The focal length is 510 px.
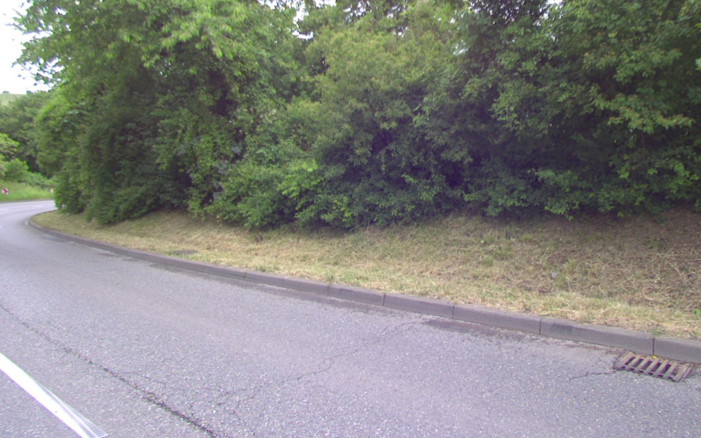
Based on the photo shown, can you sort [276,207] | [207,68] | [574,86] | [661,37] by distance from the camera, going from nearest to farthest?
[661,37] → [574,86] → [276,207] → [207,68]

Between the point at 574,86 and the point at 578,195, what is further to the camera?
the point at 578,195

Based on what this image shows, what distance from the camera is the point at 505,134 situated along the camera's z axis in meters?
7.95

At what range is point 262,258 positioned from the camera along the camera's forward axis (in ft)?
33.2

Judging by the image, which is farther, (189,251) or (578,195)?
(189,251)

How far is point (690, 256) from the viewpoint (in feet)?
19.8

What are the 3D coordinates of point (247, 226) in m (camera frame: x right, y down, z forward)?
(-2.47, 0.16, 12.52)

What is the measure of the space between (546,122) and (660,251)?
7.05ft

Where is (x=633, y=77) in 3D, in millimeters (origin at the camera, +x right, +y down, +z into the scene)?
(3158, -1529, 5511)

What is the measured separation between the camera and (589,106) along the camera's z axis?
6.27 m

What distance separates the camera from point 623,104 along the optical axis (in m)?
5.69

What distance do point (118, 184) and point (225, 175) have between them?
392 inches

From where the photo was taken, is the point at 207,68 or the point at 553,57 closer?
the point at 553,57

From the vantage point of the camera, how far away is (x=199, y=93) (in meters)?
12.8

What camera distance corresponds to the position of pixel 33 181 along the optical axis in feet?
206

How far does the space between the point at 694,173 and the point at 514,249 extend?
2.52 m

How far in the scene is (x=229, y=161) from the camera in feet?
43.6

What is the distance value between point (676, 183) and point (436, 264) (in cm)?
344

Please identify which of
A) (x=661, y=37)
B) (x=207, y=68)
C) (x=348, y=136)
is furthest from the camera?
(x=207, y=68)

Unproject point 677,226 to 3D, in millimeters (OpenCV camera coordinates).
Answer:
(4222, 105, 6482)

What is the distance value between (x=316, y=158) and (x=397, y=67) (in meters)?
4.59

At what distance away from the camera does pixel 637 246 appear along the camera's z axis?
256 inches

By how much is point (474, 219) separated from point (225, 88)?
365 inches
